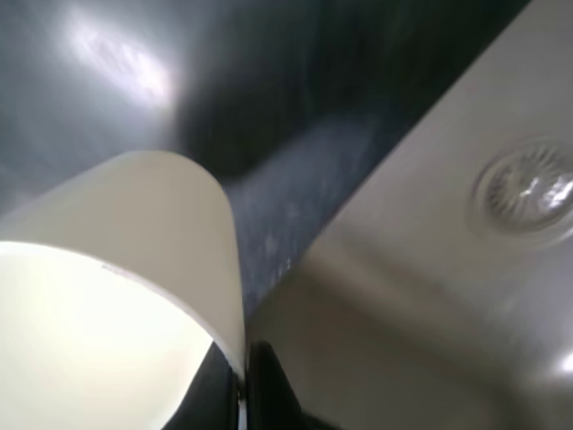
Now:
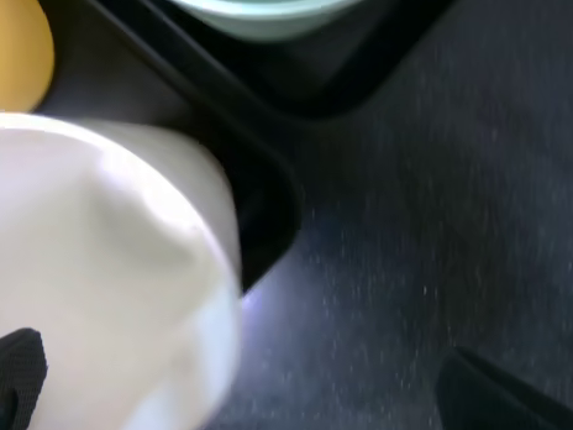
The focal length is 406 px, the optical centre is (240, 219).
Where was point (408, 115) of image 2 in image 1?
out of view
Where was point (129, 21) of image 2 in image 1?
out of view
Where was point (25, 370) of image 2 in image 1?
on the gripper
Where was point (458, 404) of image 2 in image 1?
on the gripper
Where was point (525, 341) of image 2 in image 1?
out of view
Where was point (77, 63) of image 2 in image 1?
out of view
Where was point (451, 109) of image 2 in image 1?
out of view
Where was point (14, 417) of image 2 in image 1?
on the gripper
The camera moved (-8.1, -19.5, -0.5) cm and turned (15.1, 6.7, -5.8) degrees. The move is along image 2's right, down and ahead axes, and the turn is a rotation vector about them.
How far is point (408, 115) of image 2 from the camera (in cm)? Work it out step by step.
In image 1: out of view, so can't triangulate
Depth ~ 14.9 cm
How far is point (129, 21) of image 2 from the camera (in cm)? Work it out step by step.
In image 1: out of view, so can't triangulate
Depth ~ 14.4 cm
